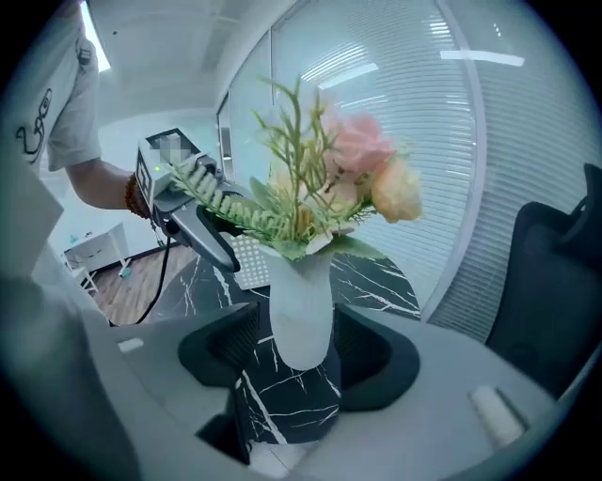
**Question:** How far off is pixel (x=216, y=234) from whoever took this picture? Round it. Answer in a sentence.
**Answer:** Seen from the camera, pixel (x=216, y=234) lies at a depth of 15 centimetres.

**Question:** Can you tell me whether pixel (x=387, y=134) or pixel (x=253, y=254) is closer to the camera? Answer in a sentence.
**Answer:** Pixel (x=387, y=134) and pixel (x=253, y=254) differ in depth, and the closer of them is pixel (x=253, y=254).

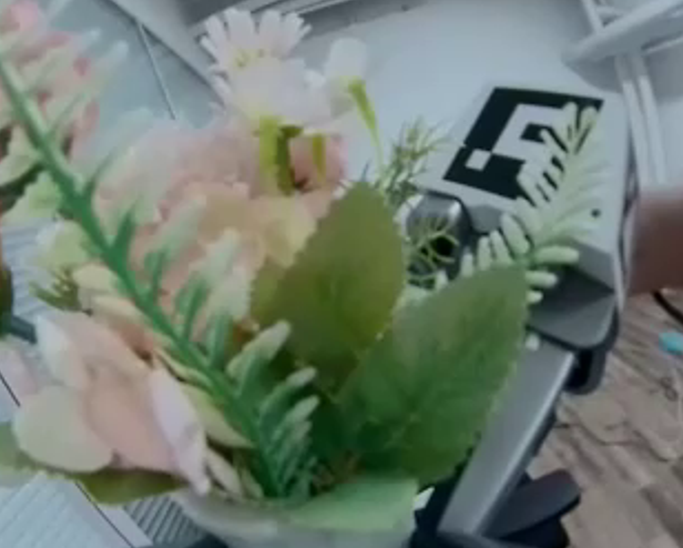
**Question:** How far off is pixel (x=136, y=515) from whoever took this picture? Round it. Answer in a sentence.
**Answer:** Seen from the camera, pixel (x=136, y=515) lies at a depth of 40 centimetres.

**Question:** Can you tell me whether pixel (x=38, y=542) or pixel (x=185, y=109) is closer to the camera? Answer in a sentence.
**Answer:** Pixel (x=38, y=542) and pixel (x=185, y=109) differ in depth, and the closer of them is pixel (x=38, y=542).

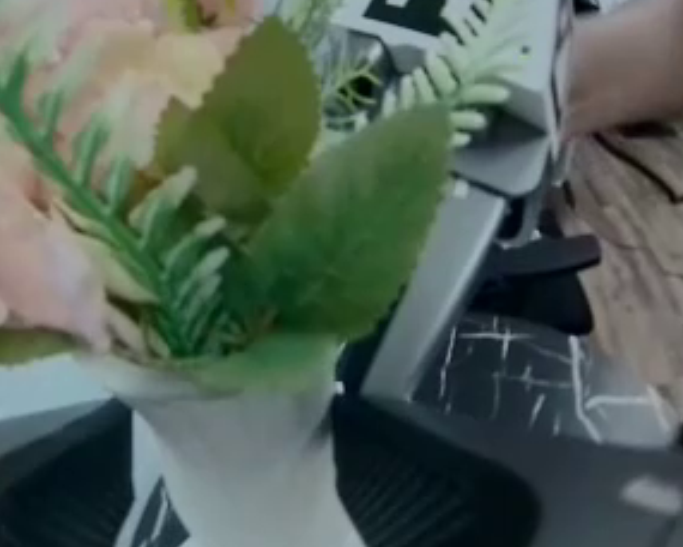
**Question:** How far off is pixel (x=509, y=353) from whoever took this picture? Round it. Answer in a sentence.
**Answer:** Seen from the camera, pixel (x=509, y=353) lies at a depth of 64 centimetres.

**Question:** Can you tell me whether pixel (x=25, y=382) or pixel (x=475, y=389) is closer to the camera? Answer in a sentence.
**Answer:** Pixel (x=25, y=382) and pixel (x=475, y=389) differ in depth, and the closer of them is pixel (x=25, y=382).

